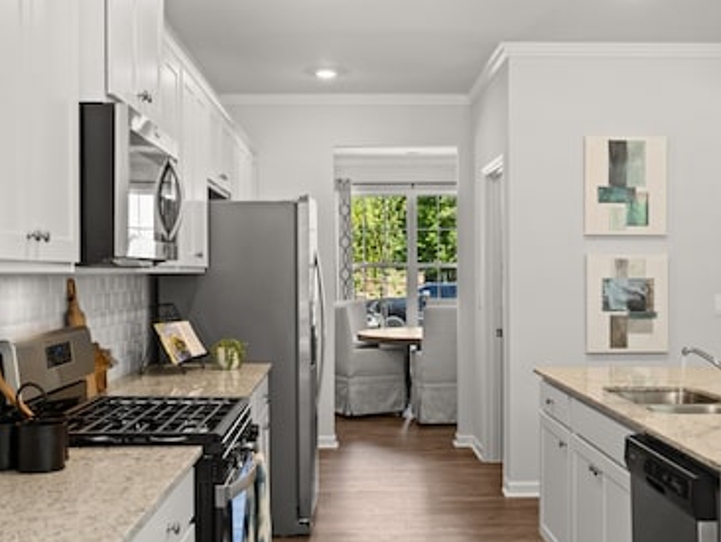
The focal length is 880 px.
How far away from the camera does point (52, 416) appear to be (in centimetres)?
242

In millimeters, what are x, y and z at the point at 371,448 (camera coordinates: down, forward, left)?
(1399, 6899, -87)

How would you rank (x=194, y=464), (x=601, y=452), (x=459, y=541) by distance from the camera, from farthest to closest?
1. (x=459, y=541)
2. (x=601, y=452)
3. (x=194, y=464)

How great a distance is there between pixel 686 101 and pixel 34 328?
13.4 feet

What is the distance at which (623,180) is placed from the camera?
5.24m

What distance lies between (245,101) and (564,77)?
261 centimetres

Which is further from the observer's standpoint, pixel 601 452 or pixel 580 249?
pixel 580 249

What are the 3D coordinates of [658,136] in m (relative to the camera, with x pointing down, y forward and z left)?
(-0.81, 5.26, -1.80)

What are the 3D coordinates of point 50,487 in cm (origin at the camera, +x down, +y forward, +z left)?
(48, 194, 68)

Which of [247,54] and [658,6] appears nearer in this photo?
[658,6]

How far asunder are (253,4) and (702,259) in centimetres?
303

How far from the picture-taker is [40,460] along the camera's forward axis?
2.06 m

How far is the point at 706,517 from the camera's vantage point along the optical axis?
2181mm

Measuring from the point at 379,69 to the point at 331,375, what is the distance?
7.91 feet

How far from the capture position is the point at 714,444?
2337mm

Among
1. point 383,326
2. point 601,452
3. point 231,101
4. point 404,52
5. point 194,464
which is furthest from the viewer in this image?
point 383,326

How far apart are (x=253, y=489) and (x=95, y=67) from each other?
1.40 m

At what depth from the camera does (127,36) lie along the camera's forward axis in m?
2.72

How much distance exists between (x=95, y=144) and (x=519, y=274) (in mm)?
3304

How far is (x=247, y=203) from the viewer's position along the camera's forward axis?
4.74 metres

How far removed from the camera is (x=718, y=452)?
7.34 ft

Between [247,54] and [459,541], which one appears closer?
[459,541]

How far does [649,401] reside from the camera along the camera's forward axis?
3562 millimetres
